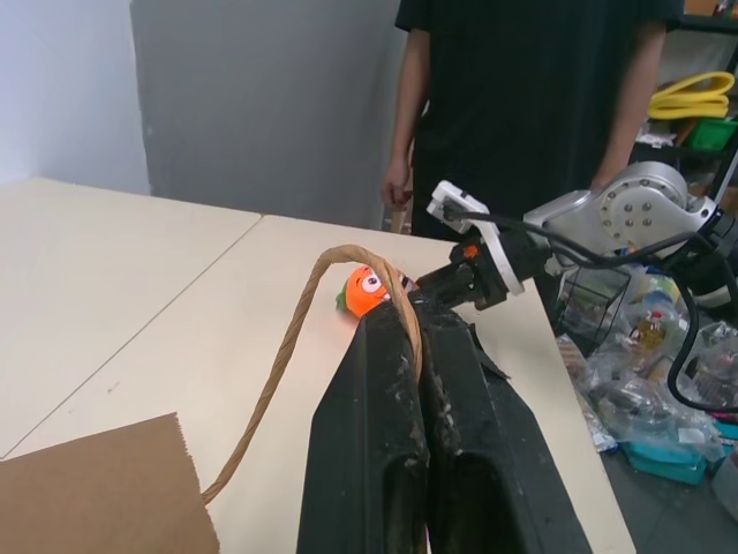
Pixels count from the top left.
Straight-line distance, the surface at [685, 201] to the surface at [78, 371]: nineteen inches.
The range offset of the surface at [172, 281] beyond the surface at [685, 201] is seven inches.
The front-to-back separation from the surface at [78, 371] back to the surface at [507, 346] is two inches.
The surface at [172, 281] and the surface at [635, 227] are eighteen inches apart.
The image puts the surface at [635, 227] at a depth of fourteen inches.
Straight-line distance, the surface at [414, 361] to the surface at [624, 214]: thirteen inches.
